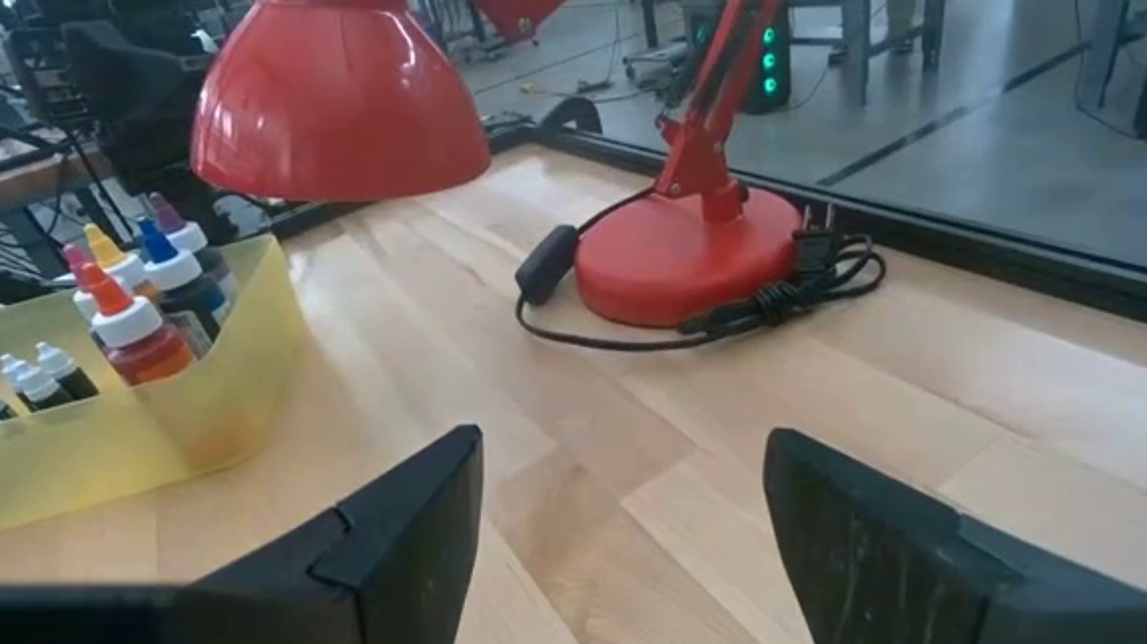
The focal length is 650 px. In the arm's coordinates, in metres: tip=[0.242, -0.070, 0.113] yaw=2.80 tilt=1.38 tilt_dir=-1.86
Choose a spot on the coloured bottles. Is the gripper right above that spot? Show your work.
Coloured bottles: at (132, 306)
Where the gripper would land: below the picture
Gap right in the picture: about -0.240 m
Gap up in the picture: about 0.199 m
Picture right, in the arm's axes = (cos(yaw), sin(yaw)) = (cos(2.80), sin(2.80)) = (-0.942, 0.335)
Picture up, in the arm's axes = (-sin(yaw), cos(yaw)) = (-0.335, -0.942)
Move = gap right * picture right + gap up * picture up = -0.240 * (-0.942, 0.335) + 0.199 * (-0.335, -0.942) = (0.159, -0.268) m
Goal = tip + move = (0.242, -0.070) + (0.159, -0.268) = (0.401, -0.338) m
Length of the move = sqrt(0.159^2 + (-0.268)^2) = 0.312 m
Lined up (within 0.02 m)? 0.312 >= 0.02, so no
